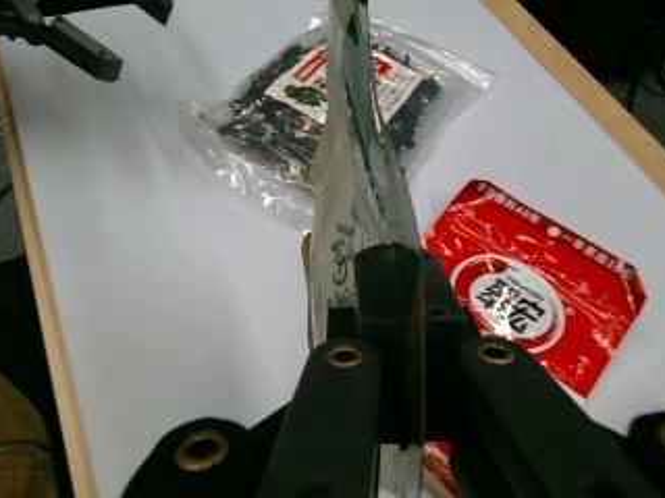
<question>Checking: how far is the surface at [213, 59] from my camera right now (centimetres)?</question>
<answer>about 43.8 cm</answer>
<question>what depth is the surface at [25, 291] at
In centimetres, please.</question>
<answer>about 41.2 cm</answer>
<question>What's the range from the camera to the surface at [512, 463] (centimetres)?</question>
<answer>about 5.2 cm</answer>
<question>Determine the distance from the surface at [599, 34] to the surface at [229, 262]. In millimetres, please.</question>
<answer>about 1603 mm</answer>
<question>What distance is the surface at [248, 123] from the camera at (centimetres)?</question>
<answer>about 37.5 cm</answer>
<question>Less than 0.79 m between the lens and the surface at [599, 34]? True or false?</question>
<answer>false</answer>
